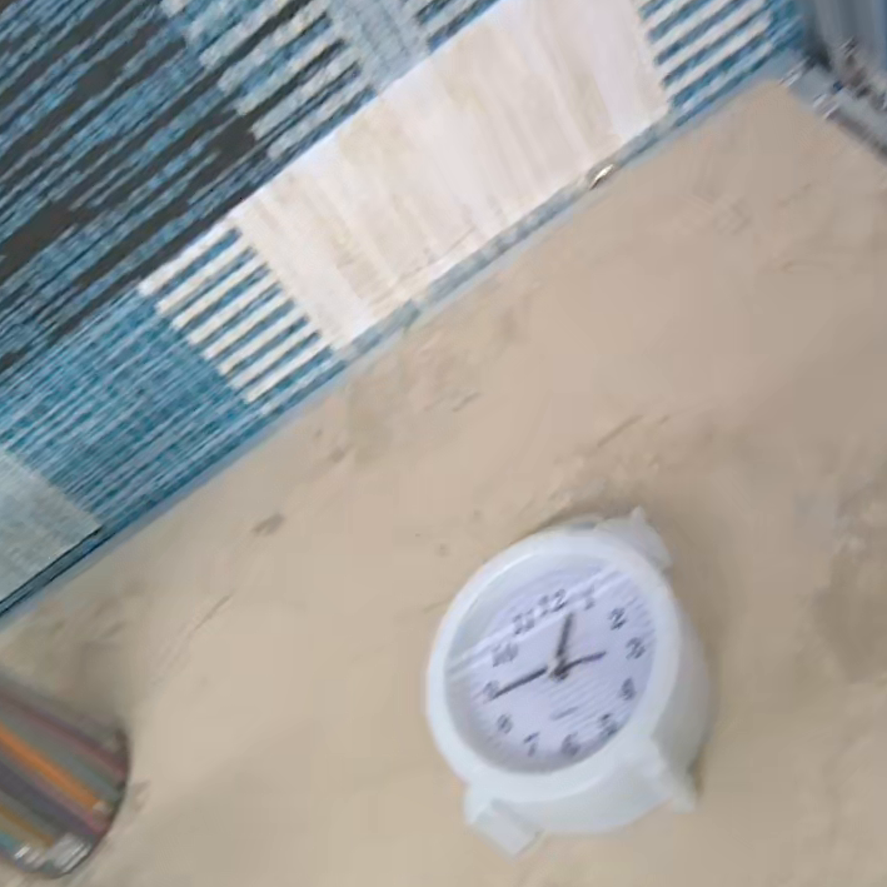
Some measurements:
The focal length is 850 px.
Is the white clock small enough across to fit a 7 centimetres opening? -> no
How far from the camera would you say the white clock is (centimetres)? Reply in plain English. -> The white clock is at a depth of 33.3 centimetres.
